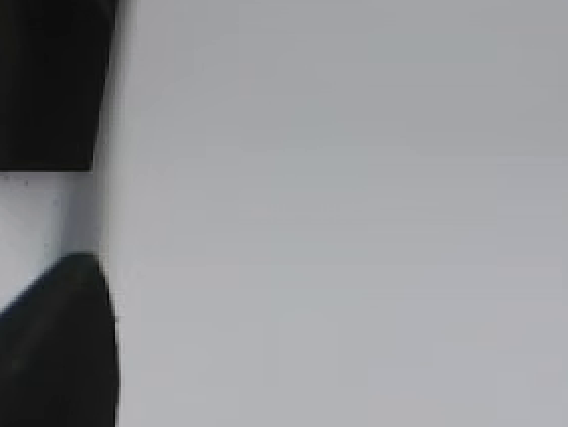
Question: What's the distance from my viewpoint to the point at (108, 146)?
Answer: 414 mm.

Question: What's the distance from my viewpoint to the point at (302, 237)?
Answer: 391 mm.

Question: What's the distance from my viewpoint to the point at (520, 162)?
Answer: 407 mm.

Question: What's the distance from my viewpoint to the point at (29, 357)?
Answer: 96 mm.

